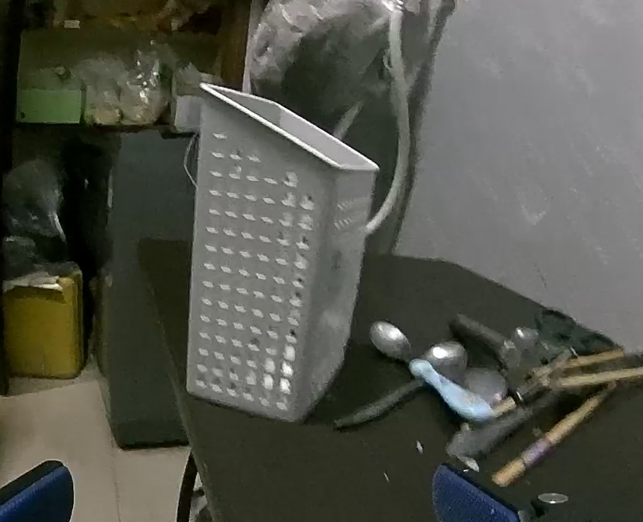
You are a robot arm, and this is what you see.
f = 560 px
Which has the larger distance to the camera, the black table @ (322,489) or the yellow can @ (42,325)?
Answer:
the yellow can
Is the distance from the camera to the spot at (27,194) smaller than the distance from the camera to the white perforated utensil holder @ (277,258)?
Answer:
nope
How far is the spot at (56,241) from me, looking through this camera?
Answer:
1.726 m
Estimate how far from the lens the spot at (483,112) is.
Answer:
0.820 m
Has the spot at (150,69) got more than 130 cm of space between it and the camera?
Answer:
yep
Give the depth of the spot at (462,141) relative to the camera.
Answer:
0.872 m
